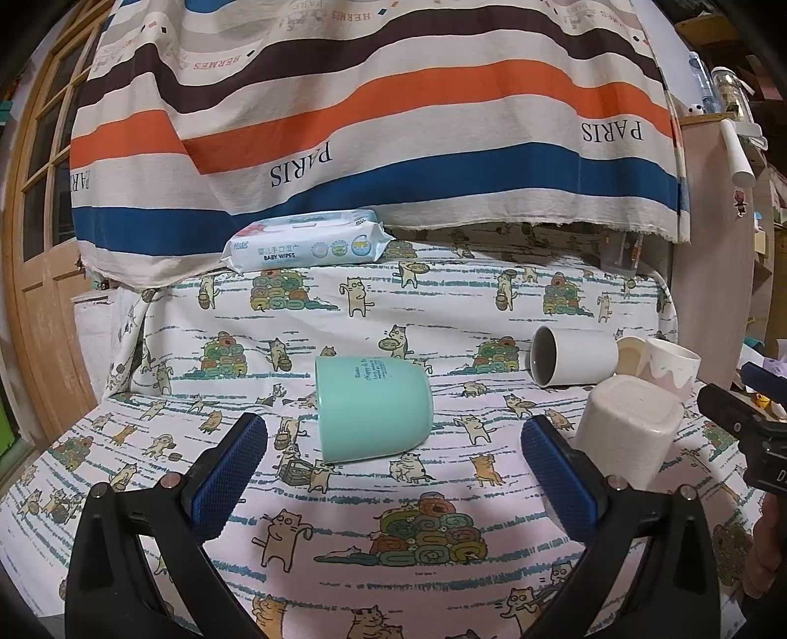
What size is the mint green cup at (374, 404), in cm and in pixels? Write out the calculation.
Real span ≈ 8.2 cm
Endpoints: (371, 356), (378, 456)
Apparent span = sqrt((378 - 371)^2 + (456 - 356)^2) = 100 px
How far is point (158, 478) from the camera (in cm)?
19.0
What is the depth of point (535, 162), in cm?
32.0
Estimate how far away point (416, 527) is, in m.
0.176
